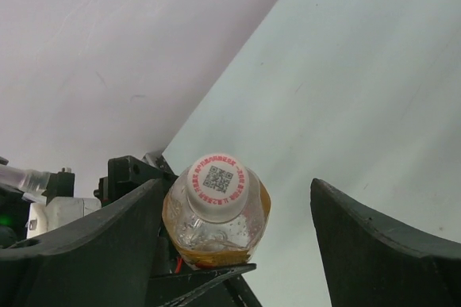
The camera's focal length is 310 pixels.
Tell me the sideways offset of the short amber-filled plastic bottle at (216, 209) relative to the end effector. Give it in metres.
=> Left 0.010 metres.
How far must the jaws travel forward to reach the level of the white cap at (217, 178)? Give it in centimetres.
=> About 0.9 centimetres.
